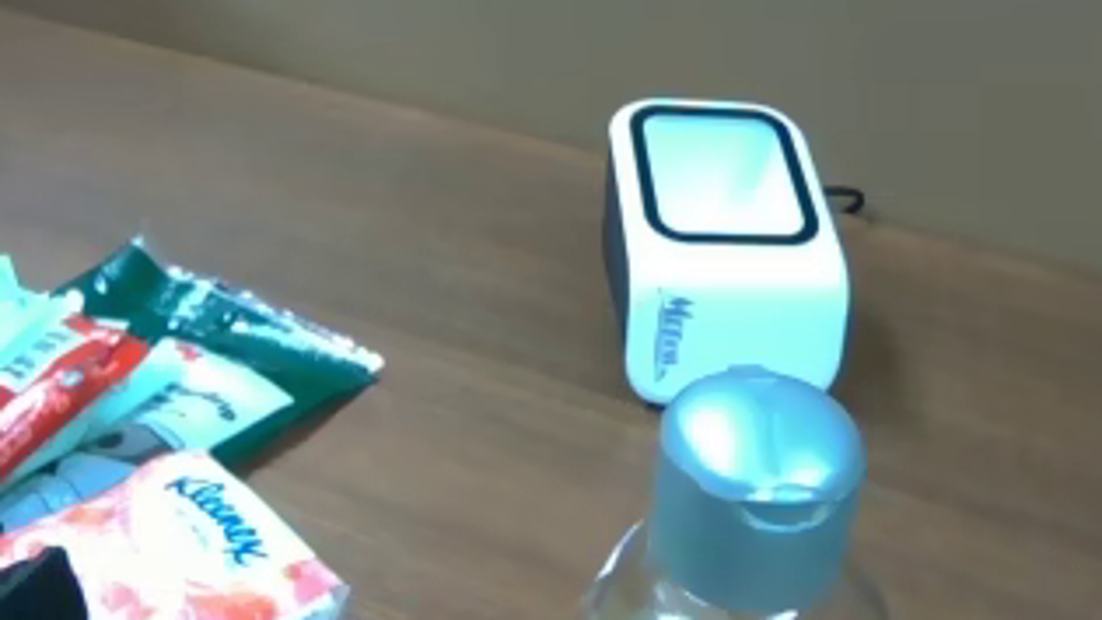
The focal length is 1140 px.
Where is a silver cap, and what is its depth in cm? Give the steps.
Pixel: (764, 464)
Edges: (742, 611), (771, 374)
Span in pixels = sqrt((771 - 742)**2 + (611 - 374)**2) = 239 px
Real span ~ 3.6 cm
Depth = focal length * real span / span in pixels = 1140 * 3.6 / 239 = 17.2 cm
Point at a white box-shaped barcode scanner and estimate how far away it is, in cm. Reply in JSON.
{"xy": [725, 260], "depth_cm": 44.5}
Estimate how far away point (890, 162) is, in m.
0.63
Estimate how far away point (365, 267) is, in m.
0.53
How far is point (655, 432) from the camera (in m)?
0.44
